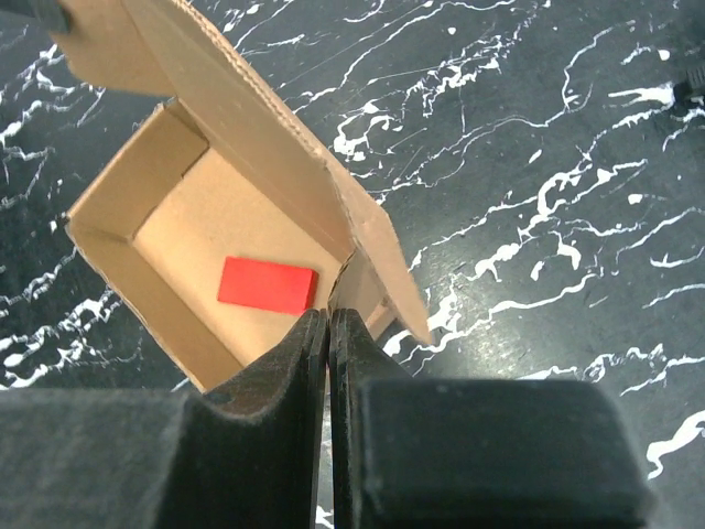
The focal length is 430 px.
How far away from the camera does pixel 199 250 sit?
28.8cm

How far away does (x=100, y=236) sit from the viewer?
0.278 m

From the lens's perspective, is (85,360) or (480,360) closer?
(480,360)

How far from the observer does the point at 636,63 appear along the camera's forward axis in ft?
0.839

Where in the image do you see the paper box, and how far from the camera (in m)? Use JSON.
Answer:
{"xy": [176, 231], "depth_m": 0.293}

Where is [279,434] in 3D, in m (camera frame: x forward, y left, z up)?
(0.063, 0.011, -0.024)

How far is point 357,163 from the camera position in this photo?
28.0 centimetres

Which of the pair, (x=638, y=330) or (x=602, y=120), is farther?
(x=602, y=120)

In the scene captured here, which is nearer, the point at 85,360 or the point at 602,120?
the point at 602,120

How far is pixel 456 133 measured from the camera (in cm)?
27.0

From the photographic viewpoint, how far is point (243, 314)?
0.274m

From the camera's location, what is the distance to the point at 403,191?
271 mm

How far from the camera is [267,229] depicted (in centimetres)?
28.0

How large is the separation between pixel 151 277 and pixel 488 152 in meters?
0.228

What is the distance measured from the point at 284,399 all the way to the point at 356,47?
0.281 m

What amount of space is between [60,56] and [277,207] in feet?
0.785

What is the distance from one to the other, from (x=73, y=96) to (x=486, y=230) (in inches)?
12.99

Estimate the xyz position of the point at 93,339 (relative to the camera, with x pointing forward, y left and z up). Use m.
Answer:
(0.297, 0.180, -0.049)
